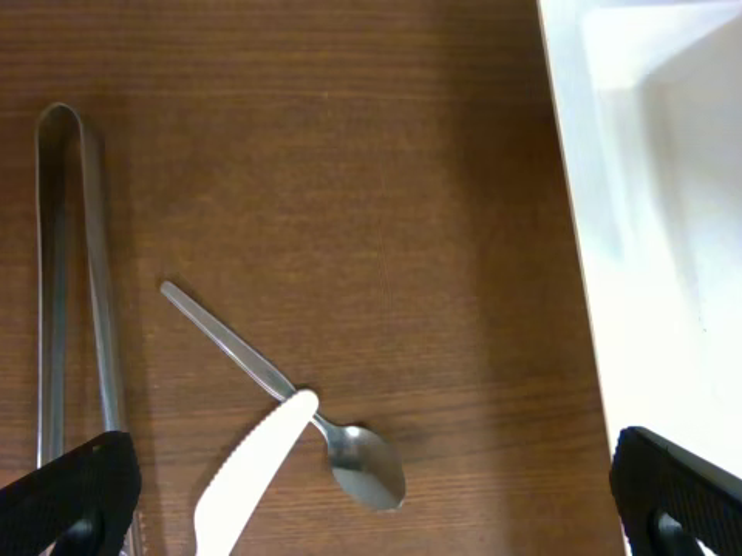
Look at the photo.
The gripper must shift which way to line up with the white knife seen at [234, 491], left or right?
left

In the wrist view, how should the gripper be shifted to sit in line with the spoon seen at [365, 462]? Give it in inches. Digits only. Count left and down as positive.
0.2, 3.6

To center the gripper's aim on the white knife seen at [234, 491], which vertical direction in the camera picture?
down

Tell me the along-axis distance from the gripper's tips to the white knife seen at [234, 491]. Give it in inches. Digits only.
3.3

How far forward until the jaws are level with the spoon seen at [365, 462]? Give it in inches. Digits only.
3.4

